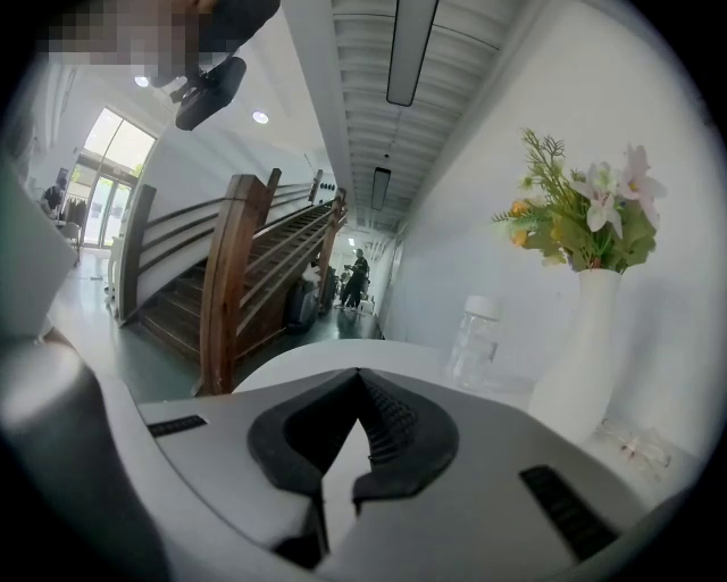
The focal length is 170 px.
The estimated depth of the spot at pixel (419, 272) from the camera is 1.7 m.
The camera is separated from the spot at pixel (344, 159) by 2.0 m.
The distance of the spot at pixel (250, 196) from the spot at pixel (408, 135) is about 1.9 m.
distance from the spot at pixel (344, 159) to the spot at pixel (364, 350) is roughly 2.5 m
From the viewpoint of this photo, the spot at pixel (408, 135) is 1.6 m away.
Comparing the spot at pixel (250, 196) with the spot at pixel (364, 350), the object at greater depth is the spot at pixel (250, 196).
